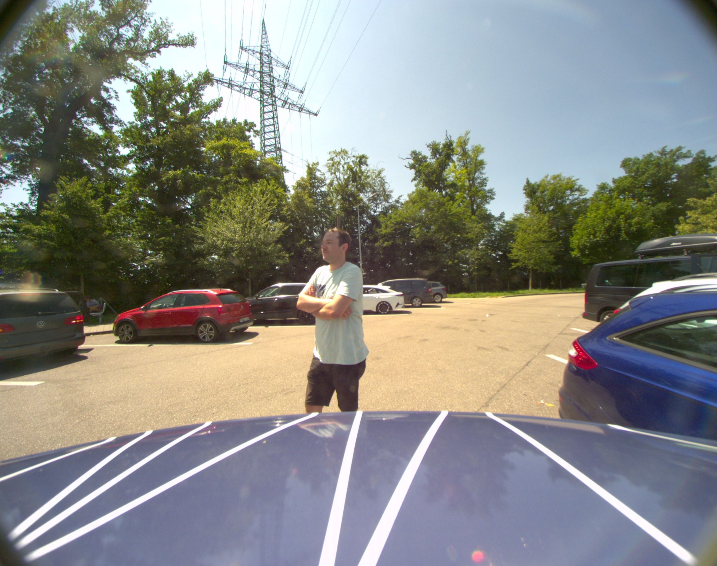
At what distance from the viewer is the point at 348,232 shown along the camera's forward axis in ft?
94.8

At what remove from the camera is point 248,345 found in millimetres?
7122

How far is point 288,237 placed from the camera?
2418 centimetres

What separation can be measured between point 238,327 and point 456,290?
100 ft

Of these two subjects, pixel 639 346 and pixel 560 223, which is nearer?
pixel 639 346

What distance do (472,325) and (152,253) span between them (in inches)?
1095

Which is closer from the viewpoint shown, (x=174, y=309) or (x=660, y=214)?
(x=174, y=309)

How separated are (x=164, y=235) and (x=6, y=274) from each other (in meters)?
8.54

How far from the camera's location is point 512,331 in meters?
7.93

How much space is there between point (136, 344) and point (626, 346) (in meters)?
10.1

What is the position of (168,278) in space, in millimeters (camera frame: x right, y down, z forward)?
(-15258, -612, 20065)

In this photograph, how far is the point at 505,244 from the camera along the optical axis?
3407 centimetres

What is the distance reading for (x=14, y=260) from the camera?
15598 millimetres

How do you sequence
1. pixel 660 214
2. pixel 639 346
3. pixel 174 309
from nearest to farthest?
1. pixel 639 346
2. pixel 174 309
3. pixel 660 214

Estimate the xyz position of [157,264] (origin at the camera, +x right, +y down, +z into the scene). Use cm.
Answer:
(-1491, -159, 1853)

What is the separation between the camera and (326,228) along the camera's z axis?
29.5 meters

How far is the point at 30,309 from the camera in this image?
563 centimetres

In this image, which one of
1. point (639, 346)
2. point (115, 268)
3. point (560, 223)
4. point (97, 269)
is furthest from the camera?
point (560, 223)

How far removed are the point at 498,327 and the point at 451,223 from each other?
21.5m

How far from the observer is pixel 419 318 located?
11.2 metres

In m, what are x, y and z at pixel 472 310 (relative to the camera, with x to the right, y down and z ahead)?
(6.00, 1.33, 13.42)

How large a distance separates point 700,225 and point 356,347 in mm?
22593
